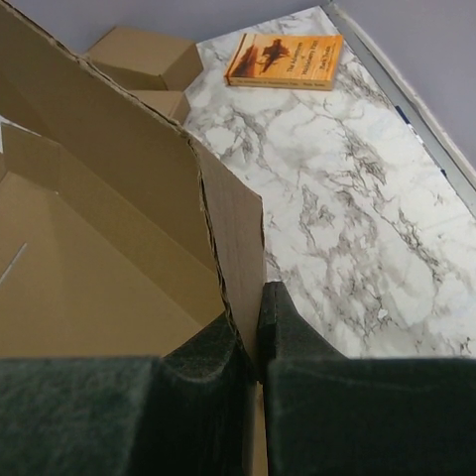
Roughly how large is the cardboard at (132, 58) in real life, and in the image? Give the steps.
Real span ≈ 19.5 cm
Edges: (90, 50), (199, 72)
Span in the image = √((199 − 90)² + (72 − 50)²) = 111 px
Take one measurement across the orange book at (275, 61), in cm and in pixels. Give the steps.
Real span ≈ 17.3 cm
Edges: (230, 61), (336, 62)
Span in the image = √((336 − 230)² + (62 − 61)²) = 106 px
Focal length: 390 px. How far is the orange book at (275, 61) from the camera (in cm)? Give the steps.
Distance from the camera = focal length × real span ÷ span in the image = 390 × 17.3 ÷ 106 = 63.7 cm
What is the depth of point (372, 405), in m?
0.032
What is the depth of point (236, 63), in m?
0.631
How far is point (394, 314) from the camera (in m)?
0.398
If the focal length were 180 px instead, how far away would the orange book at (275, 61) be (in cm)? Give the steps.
Distance from the camera = focal length × real span ÷ span in the image = 180 × 17.3 ÷ 106 = 29.4 cm
